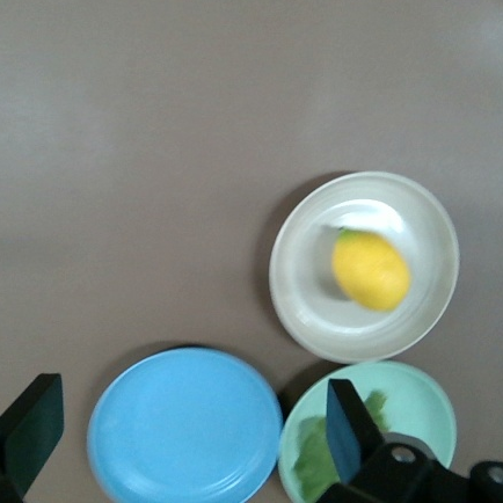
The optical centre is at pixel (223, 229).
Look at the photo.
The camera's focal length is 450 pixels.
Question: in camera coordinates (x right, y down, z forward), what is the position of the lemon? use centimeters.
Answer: 13.5, 3.8, 41.0

